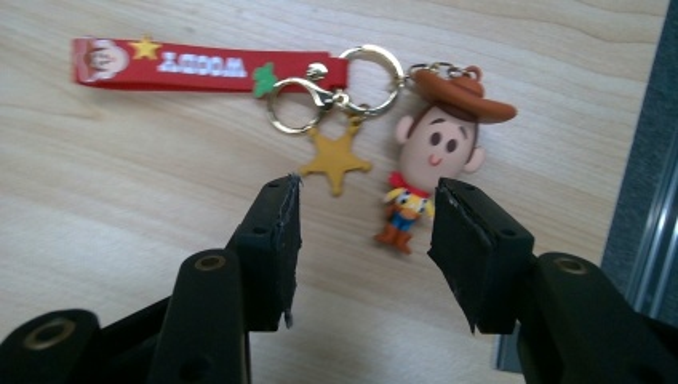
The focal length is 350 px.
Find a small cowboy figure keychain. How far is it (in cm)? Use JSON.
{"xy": [442, 154], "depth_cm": 13.1}
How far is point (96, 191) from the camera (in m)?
0.145
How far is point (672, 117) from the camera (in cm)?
87.9
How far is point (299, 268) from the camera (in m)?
0.148
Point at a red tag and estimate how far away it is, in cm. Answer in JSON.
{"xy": [144, 64], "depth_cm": 13.6}
